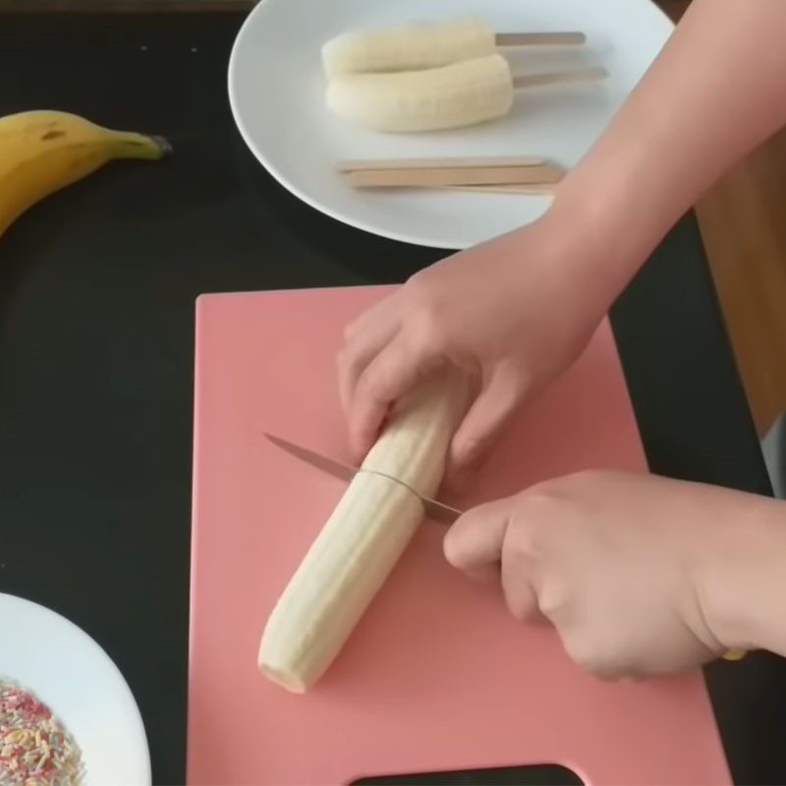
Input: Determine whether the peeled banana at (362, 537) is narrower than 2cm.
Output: No.
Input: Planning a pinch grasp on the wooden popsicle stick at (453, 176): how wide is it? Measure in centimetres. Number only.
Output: 0.8
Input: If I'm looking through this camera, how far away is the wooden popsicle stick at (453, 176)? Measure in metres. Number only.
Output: 0.833
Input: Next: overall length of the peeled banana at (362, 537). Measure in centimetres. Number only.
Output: 15.5
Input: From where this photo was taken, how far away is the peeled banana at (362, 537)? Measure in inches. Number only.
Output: 27.3
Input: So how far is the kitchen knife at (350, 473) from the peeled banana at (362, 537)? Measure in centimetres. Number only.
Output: 4.4
